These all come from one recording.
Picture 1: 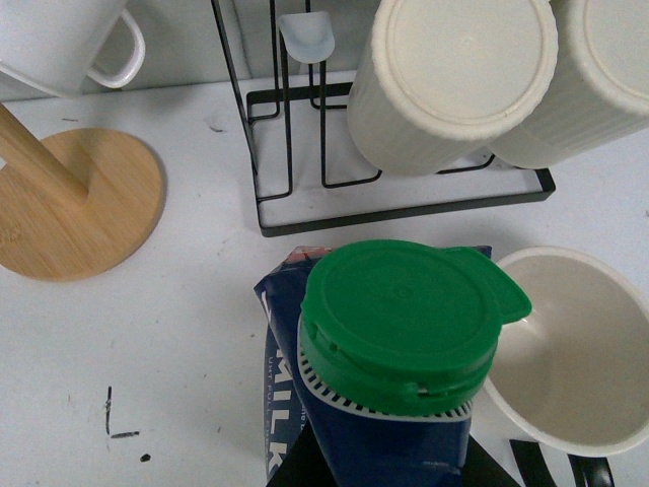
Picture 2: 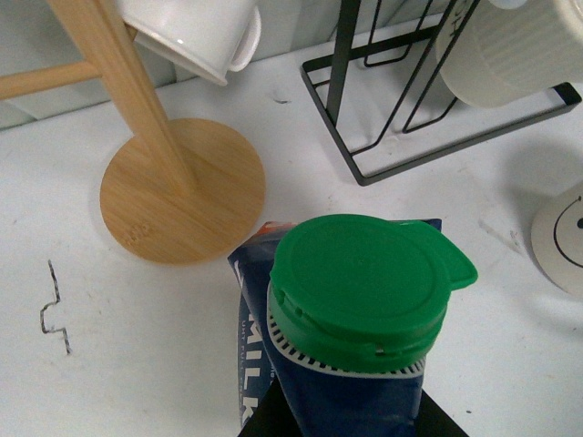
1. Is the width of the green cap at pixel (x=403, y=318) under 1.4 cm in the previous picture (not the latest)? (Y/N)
N
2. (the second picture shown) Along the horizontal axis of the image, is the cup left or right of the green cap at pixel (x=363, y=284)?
left
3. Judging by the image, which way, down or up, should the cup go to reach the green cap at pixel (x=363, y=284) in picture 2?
down
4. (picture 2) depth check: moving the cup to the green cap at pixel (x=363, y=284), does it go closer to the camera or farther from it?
closer
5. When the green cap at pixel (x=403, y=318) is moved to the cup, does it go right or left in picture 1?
right
